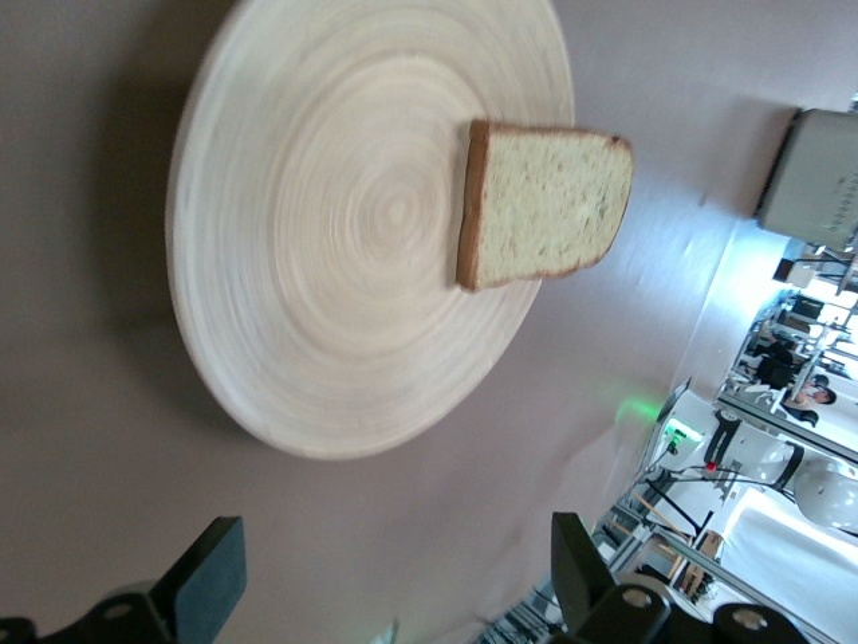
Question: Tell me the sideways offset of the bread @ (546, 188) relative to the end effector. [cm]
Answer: It's 9.0 centimeters to the right.

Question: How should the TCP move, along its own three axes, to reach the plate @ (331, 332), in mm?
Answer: Move the gripper 51 millimeters to the left, 47 millimeters up and 152 millimeters forward.

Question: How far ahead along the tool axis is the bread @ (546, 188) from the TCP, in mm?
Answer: Roughly 217 millimeters.

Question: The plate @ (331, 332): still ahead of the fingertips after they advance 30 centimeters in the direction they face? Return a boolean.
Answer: False

